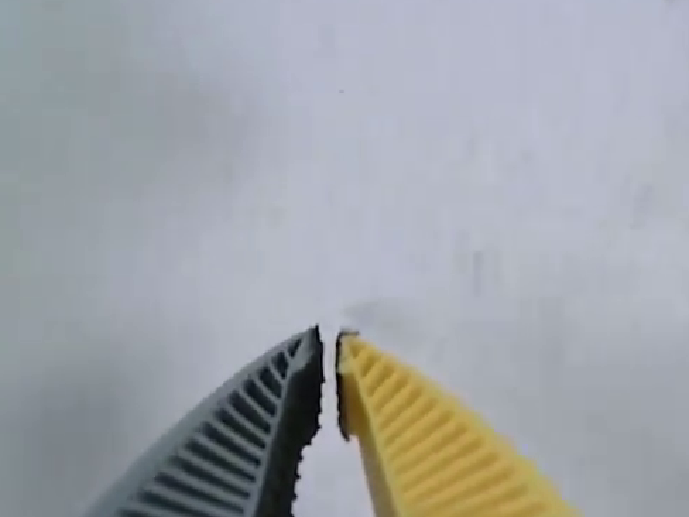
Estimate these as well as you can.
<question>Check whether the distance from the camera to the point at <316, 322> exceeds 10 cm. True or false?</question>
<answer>true</answer>
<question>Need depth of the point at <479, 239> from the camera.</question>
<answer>20.7 cm</answer>
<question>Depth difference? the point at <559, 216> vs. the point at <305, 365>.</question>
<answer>8.4 cm</answer>
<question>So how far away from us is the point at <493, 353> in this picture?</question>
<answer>20.6 cm</answer>
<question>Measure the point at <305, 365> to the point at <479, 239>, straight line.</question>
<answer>10.4 cm</answer>
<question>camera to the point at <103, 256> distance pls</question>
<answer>22.1 cm</answer>
